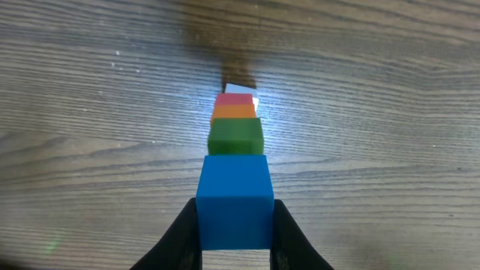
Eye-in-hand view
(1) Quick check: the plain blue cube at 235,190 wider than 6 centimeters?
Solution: No
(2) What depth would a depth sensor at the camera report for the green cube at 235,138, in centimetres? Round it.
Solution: 11 centimeters
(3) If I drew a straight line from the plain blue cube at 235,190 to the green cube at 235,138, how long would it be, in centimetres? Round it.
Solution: 4 centimeters
